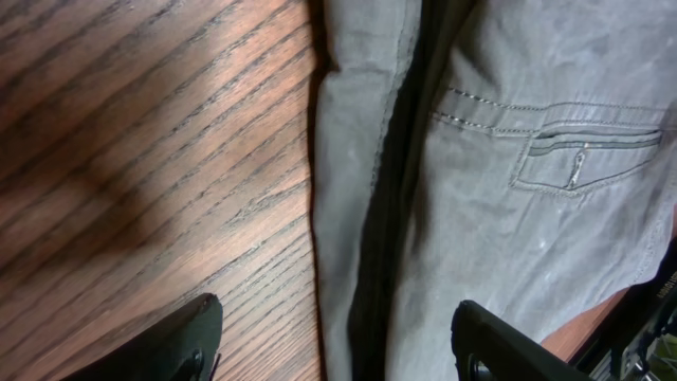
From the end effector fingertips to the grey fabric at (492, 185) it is 7.3 centimeters.
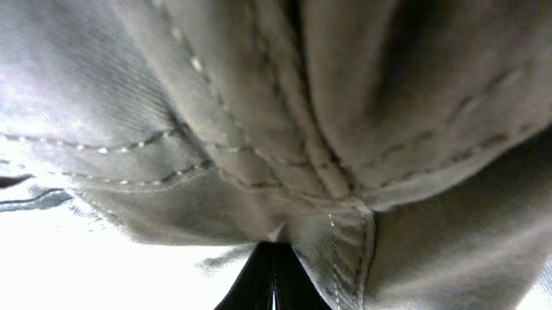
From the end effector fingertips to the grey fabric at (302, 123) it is 5.2 centimeters.
